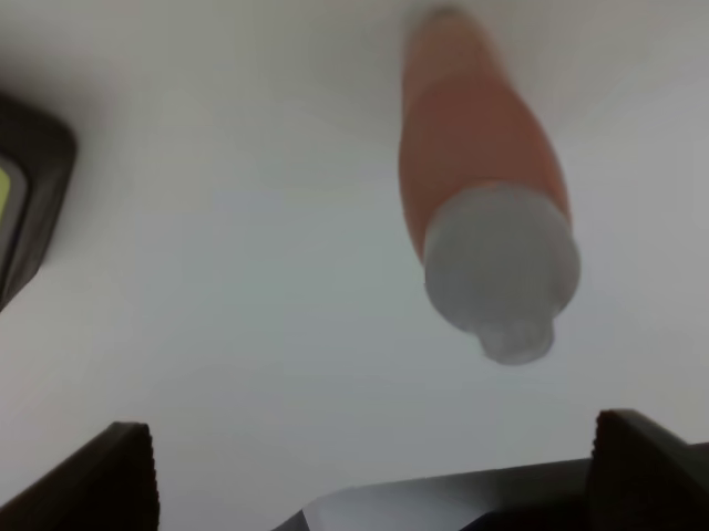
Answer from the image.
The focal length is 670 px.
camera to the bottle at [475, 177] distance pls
Roughly 0.131 m from the viewpoint.
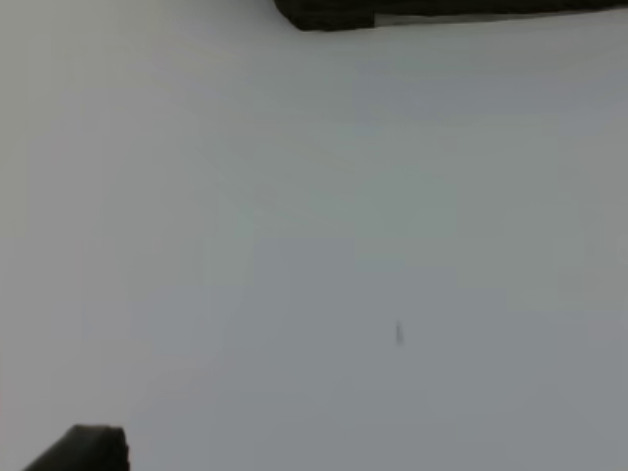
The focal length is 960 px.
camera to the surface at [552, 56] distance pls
Roughly 0.530 m from the viewpoint.
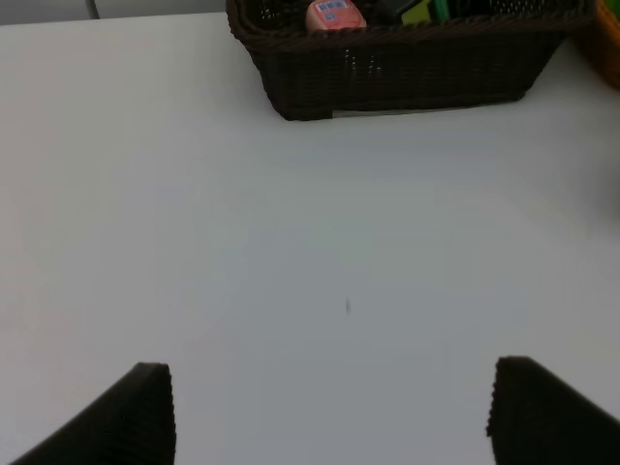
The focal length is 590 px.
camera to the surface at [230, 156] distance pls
Roughly 0.522 m from the viewpoint.
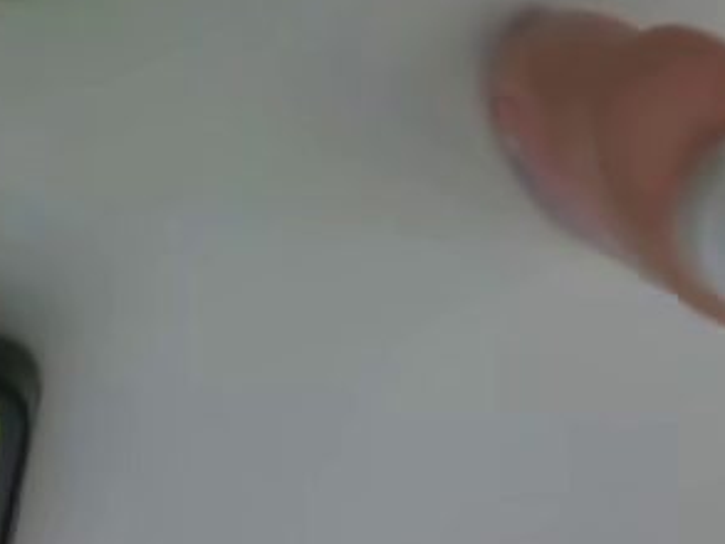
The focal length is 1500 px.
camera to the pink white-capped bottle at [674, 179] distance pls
Roughly 0.234 m from the viewpoint.
